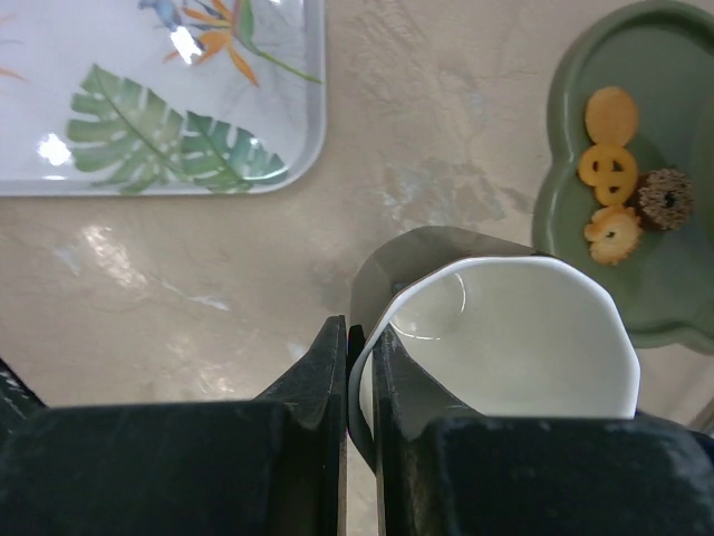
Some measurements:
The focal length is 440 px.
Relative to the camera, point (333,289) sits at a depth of 0.295 metres.
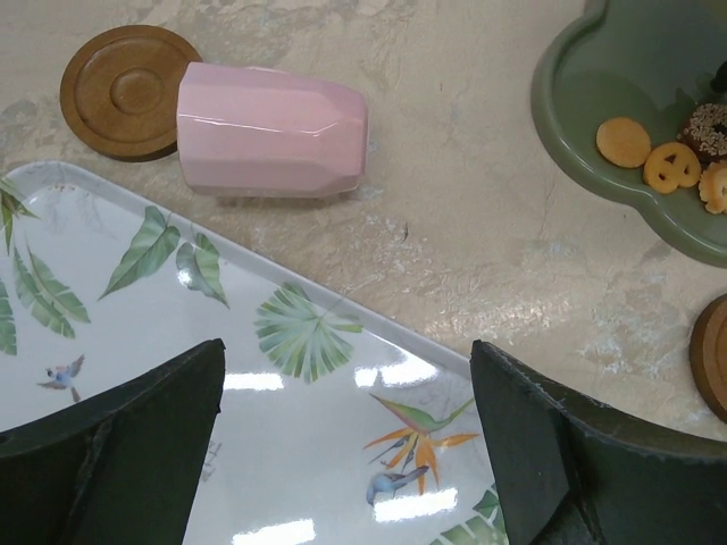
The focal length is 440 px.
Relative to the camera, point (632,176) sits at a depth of 0.337 metres.
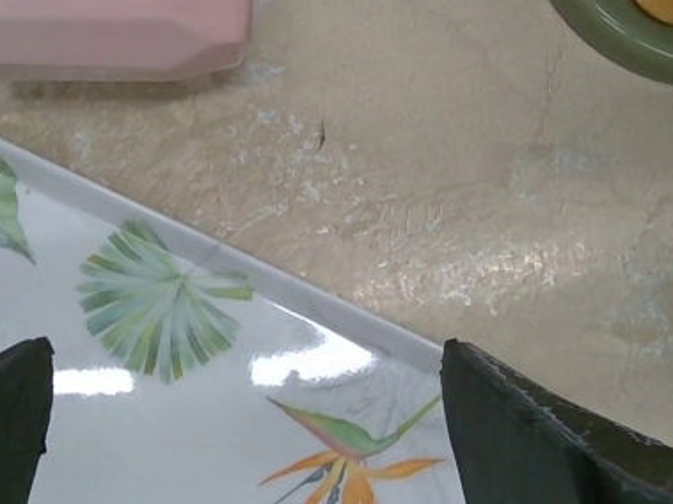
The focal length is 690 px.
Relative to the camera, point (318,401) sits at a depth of 0.293 metres.
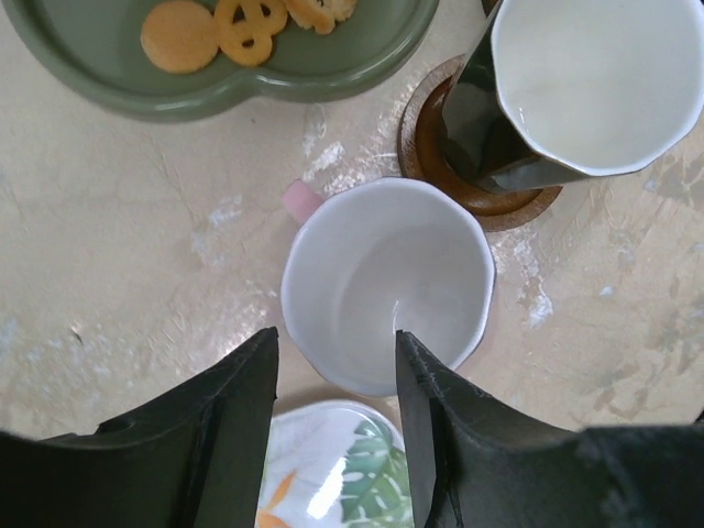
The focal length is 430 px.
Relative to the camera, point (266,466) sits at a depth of 0.267 metres.
